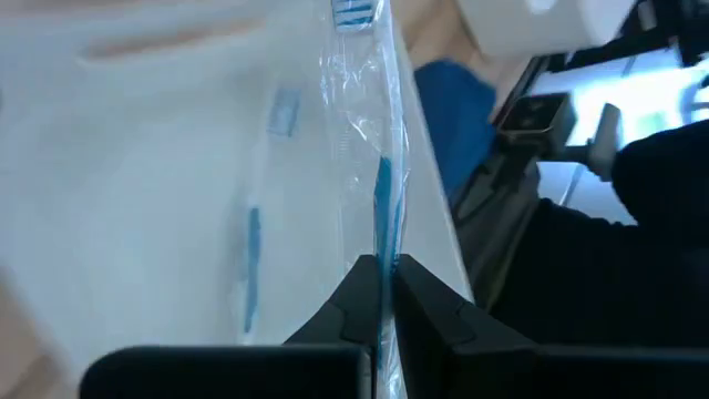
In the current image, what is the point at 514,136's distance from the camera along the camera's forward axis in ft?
0.89

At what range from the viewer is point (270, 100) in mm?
195

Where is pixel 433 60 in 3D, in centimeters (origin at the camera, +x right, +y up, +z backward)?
(5.7, 10.6, -26.6)

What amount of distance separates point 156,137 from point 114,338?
3.57 inches

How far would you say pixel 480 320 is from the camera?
0.217ft

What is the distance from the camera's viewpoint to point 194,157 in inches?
6.80

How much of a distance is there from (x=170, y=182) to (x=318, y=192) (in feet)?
0.26

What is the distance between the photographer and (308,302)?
212 mm

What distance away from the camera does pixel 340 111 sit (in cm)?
22.0

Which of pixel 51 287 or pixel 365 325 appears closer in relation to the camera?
pixel 365 325

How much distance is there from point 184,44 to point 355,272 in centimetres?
14.5

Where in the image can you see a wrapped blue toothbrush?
(380, 211)

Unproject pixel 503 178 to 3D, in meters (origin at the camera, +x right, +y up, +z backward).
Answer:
(0.118, 0.019, -0.287)

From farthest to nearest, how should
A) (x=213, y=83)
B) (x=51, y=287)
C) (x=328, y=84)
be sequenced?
1. (x=328, y=84)
2. (x=213, y=83)
3. (x=51, y=287)

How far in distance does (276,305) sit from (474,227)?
0.550ft

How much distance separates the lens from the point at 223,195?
0.597 ft

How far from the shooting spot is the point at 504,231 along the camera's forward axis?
300mm

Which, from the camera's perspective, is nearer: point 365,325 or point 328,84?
point 365,325
